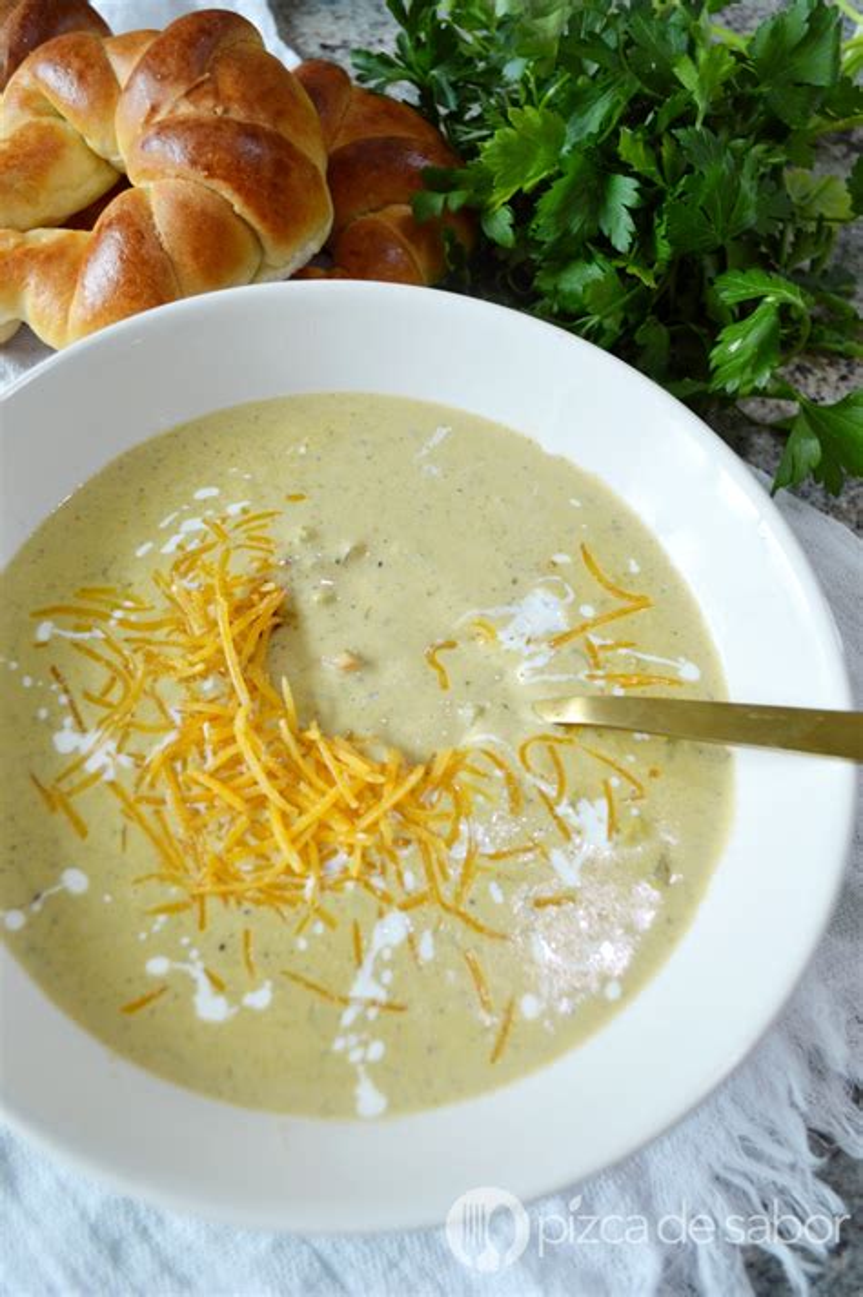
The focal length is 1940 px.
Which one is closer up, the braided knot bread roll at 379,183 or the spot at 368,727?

The spot at 368,727 is closer.

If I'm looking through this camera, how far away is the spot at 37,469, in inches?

Somewhere near 19.0 inches.

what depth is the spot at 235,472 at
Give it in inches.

About 19.4 inches from the camera.

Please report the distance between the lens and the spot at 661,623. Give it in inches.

18.7 inches.

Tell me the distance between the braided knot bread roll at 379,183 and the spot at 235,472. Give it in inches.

~4.2 inches

